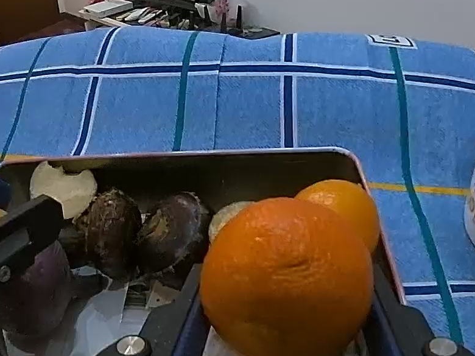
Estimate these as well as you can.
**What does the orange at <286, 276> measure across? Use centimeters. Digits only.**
4.3

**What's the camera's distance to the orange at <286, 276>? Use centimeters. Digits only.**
8.3

